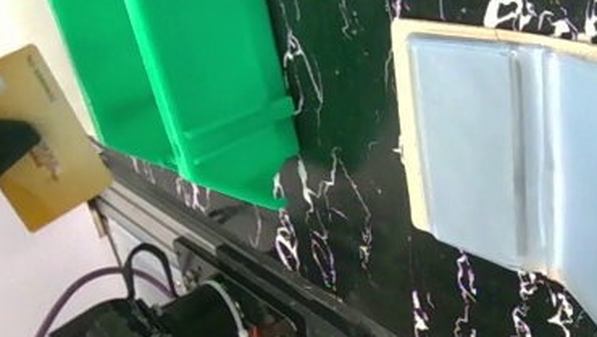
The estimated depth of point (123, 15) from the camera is 458 millimeters.
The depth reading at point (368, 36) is 341 millimeters.
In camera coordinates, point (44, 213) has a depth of 389 millimeters.
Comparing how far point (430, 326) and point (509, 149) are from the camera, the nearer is point (509, 149).
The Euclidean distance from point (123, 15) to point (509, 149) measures 277 millimeters.
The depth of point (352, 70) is 360 millimeters.
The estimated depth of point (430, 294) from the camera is 375 millimeters.
